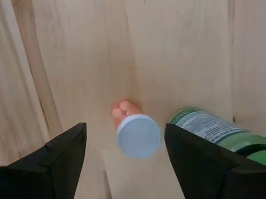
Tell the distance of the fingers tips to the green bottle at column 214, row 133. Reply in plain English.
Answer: It's 6.5 centimetres.
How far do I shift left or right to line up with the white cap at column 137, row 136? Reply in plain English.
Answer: About 0.6 centimetres right, I think.
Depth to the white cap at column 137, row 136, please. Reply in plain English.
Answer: About 12.0 centimetres.
